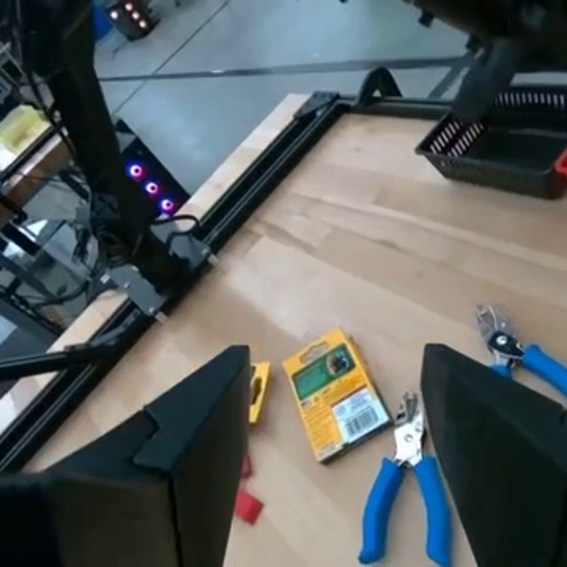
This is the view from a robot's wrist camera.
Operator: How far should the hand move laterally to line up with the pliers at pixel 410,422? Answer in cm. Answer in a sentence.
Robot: Lining my fingers up with the pliers at pixel 410,422 takes a sideways move of 8.3 cm to the right.
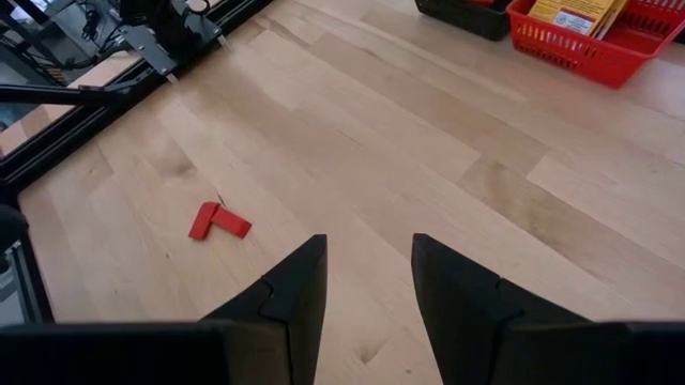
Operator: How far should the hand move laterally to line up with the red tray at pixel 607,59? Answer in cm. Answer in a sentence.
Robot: Lining my fingers up with the red tray at pixel 607,59 takes a sideways move of 26.1 cm to the right.
